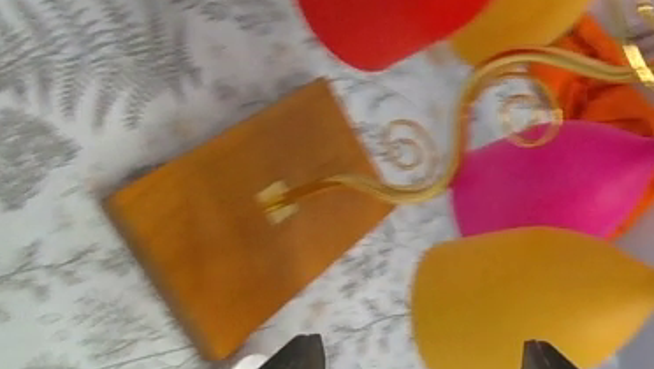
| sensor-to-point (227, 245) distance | 504 millimeters |
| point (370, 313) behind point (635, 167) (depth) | 208 millimeters |
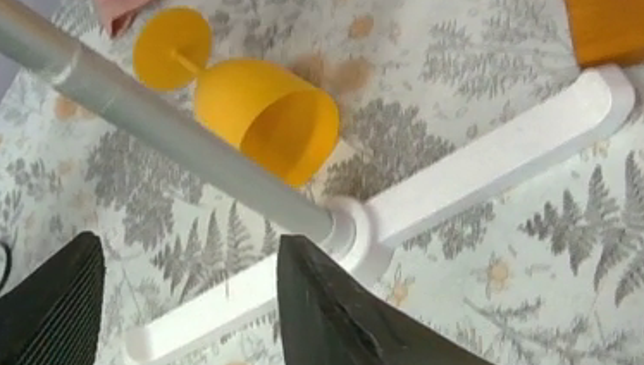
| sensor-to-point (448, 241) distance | 473 millimeters |
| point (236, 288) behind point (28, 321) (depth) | 426 millimeters |
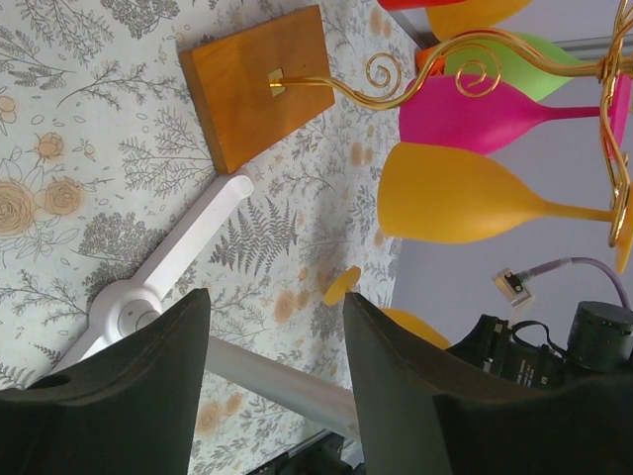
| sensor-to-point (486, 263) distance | 876 millimeters |
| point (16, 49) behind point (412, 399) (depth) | 199 millimeters |
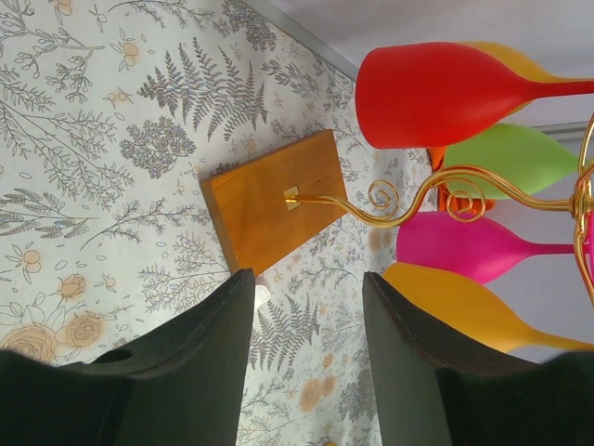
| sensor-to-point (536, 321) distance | 765 millimeters |
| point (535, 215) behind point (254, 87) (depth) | 324 millimeters |
